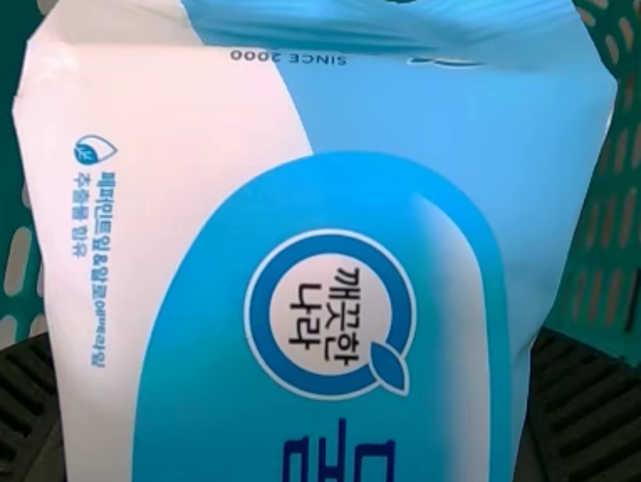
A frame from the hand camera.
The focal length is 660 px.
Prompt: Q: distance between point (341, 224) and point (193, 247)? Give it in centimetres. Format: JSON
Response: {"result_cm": 1.8}

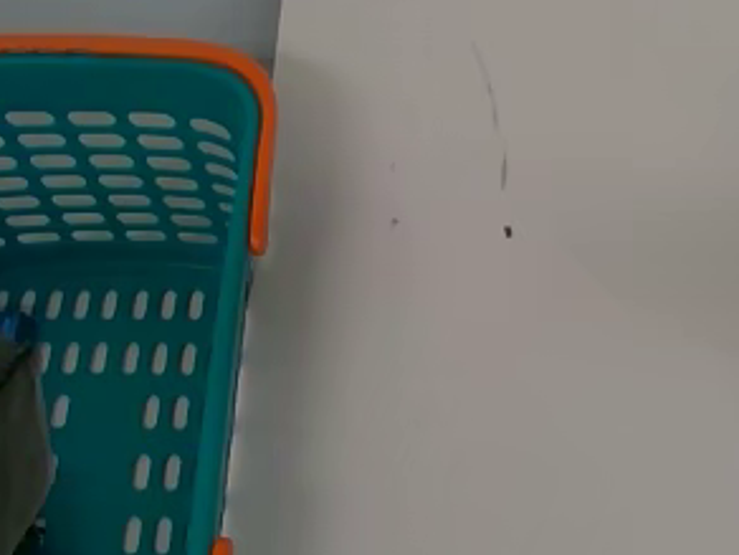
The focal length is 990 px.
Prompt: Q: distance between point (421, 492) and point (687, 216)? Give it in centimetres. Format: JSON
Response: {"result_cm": 19.4}

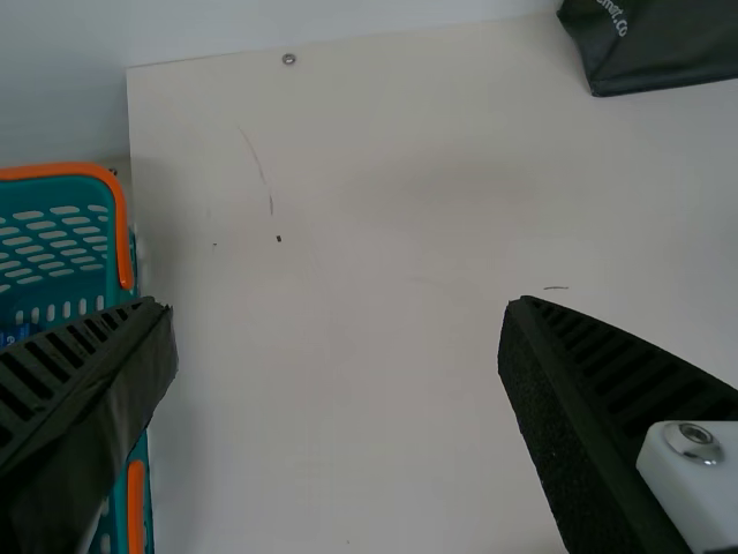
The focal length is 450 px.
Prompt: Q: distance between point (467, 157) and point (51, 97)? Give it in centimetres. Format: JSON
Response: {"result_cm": 44.7}

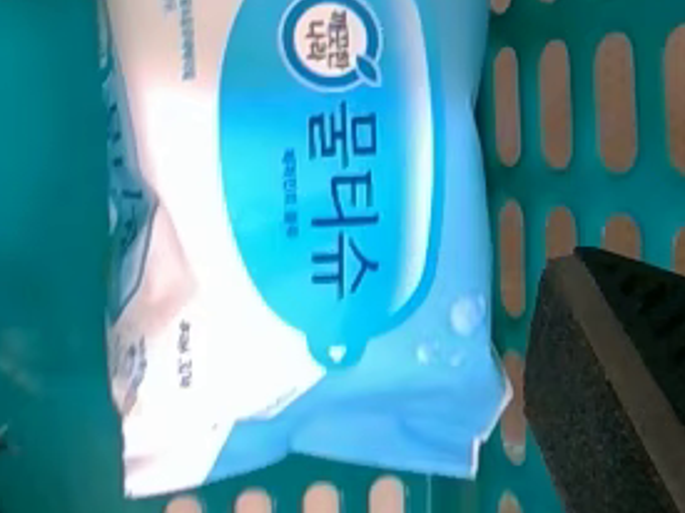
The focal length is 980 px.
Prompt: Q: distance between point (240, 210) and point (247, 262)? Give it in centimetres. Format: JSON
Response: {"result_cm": 1.0}

